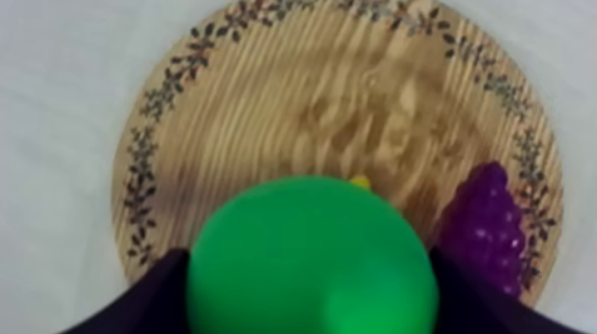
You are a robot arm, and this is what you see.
Tell me the distance from the viewpoint to the point at 24,123.
Answer:
0.358 m
Tell me the distance from the viewpoint to the board near 255,114.
Answer:
0.339 m
Tell me the distance from the viewpoint to the point at 525,212.
Answer:
0.322 m
Tell me the distance from the viewpoint to the point at 359,146.
Answer:
0.337 m
Tell me the distance from the viewpoint to the point at 359,71.
Answer:
0.335 m
Tell me the distance from the viewpoint to the point at 143,197.
Answer:
0.339 m
